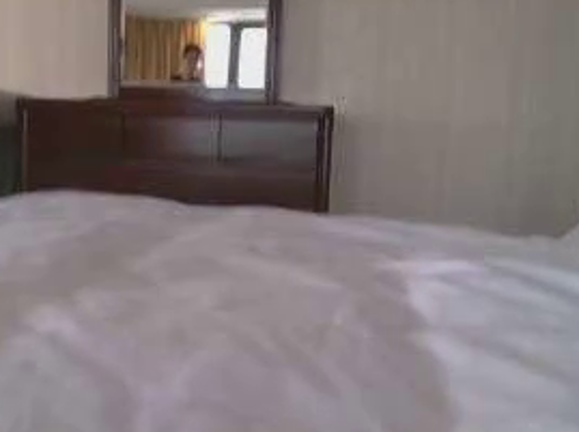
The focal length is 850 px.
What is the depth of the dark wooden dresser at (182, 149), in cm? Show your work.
Physical size ≈ 113.0 cm
Opposite edges: (22, 138), (327, 159)
Size in pixels = √((327 − 22)² + (159 − 138)²) = 306 px
Depth = focal length × physical size / size in pixels = 850 × 113.0 / 306 = 313.9 cm
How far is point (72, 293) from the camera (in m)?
0.707
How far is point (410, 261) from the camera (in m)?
0.924
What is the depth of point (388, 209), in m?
3.473
